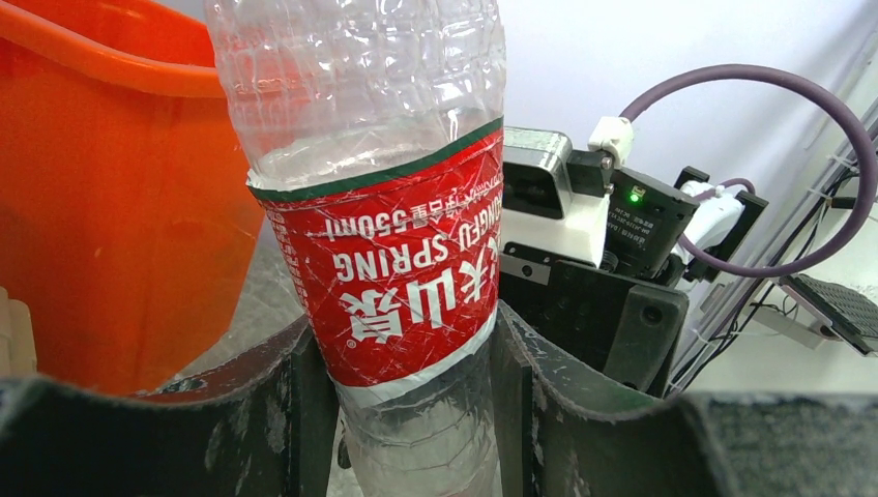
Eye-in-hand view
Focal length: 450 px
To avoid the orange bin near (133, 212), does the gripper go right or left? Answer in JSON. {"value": "right"}
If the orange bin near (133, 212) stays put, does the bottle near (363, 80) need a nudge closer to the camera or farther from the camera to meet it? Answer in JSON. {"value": "farther"}
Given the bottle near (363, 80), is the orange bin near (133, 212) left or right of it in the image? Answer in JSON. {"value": "left"}
